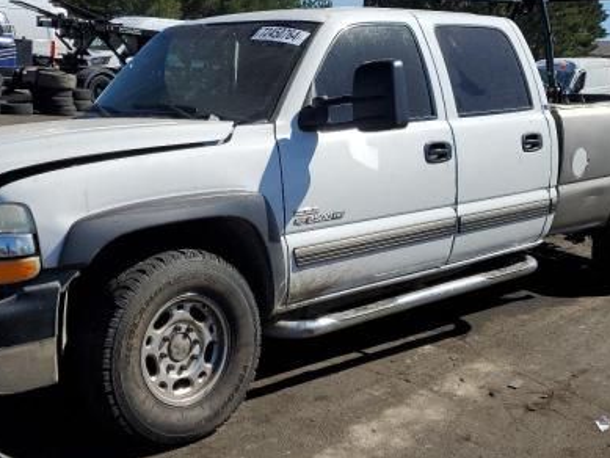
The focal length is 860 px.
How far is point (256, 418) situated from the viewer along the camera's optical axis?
4092 millimetres

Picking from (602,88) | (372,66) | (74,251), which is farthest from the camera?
(602,88)

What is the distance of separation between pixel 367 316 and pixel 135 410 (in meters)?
1.35

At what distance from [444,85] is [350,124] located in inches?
35.1

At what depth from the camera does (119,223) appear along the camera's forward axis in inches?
133

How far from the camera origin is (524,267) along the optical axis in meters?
5.40

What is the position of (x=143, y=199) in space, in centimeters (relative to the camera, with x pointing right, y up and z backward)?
(-66, 12, -349)

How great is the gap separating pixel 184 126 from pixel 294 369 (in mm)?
1600

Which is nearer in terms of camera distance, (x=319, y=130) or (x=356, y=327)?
(x=319, y=130)

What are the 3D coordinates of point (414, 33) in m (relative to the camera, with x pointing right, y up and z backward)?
(0.60, 1.06, -4.72)

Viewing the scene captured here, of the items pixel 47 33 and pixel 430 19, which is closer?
pixel 430 19

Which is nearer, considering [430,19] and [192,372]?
[192,372]

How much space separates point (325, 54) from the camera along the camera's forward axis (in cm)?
428

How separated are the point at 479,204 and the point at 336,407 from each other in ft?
4.92

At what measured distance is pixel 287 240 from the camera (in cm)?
399

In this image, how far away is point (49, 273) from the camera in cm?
327

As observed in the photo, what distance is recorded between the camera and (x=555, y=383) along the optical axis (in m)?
4.70

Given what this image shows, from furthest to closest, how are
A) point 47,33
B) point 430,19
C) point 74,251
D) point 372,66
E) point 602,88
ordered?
point 47,33 → point 602,88 → point 430,19 → point 372,66 → point 74,251

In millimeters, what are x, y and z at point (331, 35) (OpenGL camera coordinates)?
(133, 970, -4328)

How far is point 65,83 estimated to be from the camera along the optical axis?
1801cm

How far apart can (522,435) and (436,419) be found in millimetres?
407

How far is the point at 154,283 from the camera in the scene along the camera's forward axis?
11.3ft

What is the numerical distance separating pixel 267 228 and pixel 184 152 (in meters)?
0.51
